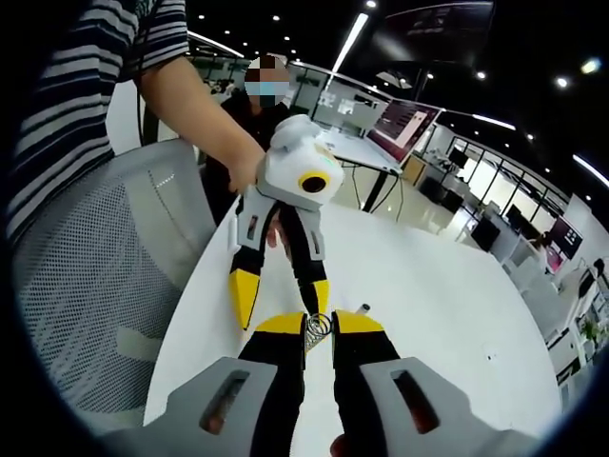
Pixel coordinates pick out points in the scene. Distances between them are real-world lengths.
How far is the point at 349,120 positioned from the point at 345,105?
431mm

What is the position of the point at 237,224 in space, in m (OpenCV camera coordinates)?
(-0.068, -0.001, 0.172)

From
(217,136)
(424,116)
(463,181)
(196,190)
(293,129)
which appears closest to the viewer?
(293,129)

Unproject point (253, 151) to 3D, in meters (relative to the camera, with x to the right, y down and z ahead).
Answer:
(-0.074, -0.092, 0.231)

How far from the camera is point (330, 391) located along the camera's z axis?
175 millimetres

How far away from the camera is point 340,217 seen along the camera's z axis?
0.525 meters

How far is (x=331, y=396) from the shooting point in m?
0.170

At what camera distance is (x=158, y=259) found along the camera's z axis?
0.215 meters

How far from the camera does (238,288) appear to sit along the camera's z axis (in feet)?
0.489

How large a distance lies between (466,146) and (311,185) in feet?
21.026

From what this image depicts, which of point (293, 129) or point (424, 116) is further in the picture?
point (424, 116)

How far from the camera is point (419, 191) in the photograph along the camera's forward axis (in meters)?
4.471

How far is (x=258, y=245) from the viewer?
0.174m

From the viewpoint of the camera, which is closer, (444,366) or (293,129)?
(293,129)

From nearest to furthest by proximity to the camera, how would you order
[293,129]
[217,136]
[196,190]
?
[293,129]
[217,136]
[196,190]

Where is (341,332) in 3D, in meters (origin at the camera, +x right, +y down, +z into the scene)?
(0.013, 0.049, 0.083)

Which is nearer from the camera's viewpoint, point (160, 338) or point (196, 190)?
point (160, 338)

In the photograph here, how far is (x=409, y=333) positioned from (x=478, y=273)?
1.682 feet

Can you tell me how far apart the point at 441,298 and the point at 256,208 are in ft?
1.425

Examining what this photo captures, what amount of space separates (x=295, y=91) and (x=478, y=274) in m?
5.462

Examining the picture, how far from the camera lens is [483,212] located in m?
3.572

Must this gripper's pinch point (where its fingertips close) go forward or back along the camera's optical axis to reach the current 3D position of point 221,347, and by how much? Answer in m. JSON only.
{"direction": "forward", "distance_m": 0.059}

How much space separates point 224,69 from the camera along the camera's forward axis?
3624mm

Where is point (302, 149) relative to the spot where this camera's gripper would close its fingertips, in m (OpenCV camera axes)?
(-0.014, -0.129, 0.044)

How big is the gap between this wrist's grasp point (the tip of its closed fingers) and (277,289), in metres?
0.170

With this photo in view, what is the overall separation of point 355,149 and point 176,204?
548mm

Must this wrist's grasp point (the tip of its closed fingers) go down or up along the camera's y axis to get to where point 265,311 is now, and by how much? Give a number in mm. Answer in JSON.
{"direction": "down", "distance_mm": 53}
